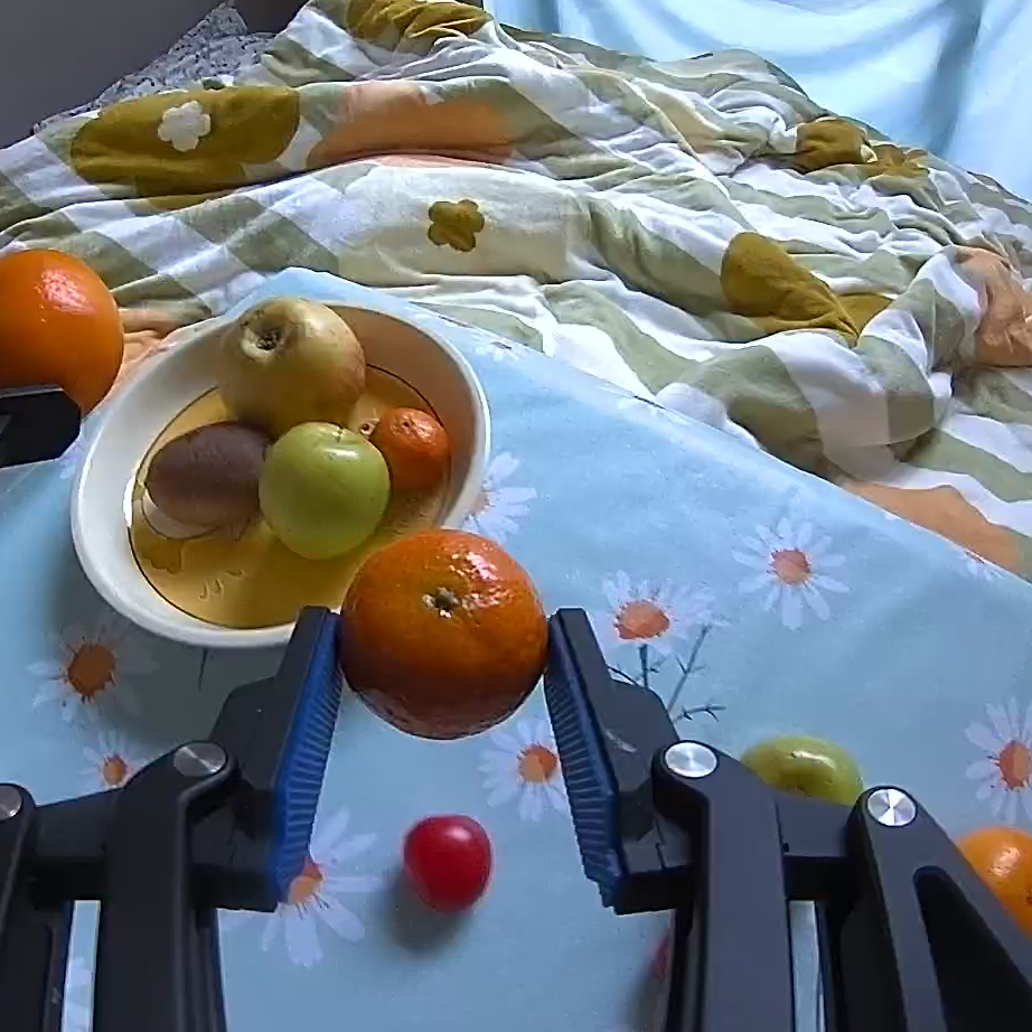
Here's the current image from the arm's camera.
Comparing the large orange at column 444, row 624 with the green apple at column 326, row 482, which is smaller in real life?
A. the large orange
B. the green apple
A
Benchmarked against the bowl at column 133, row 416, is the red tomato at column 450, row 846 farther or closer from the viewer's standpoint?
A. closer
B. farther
A
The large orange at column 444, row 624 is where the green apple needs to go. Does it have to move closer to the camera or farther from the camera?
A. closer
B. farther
A
